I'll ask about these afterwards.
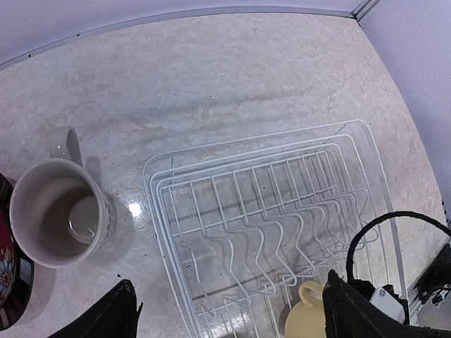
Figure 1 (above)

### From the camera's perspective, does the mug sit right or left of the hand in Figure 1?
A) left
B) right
A

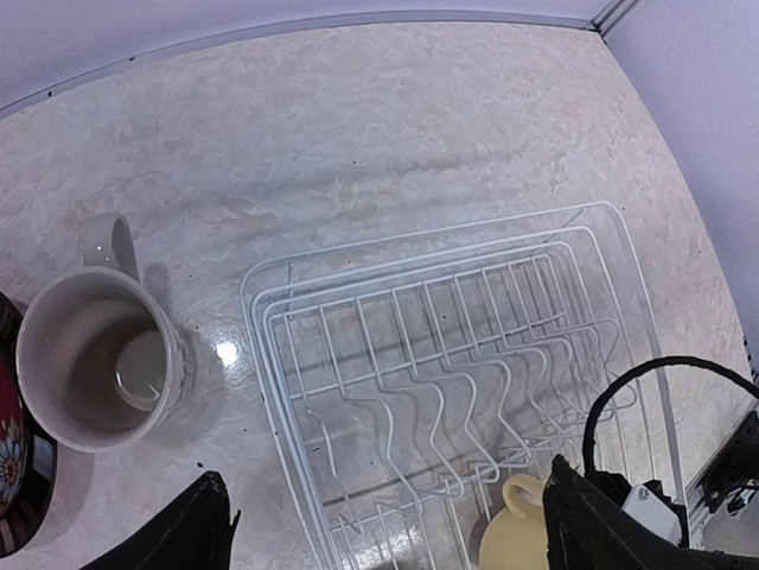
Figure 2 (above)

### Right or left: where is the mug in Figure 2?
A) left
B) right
A

